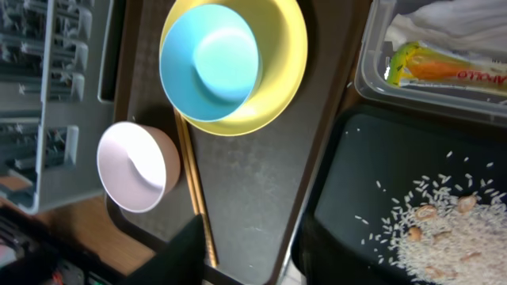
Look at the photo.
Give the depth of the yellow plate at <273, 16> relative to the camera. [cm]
28.1 cm.
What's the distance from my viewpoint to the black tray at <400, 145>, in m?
0.255 m.
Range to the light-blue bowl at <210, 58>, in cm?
31.4 cm.
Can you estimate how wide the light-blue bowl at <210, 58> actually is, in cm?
12.1 cm.
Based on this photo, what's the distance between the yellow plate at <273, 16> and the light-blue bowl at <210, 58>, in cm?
8.9 cm.
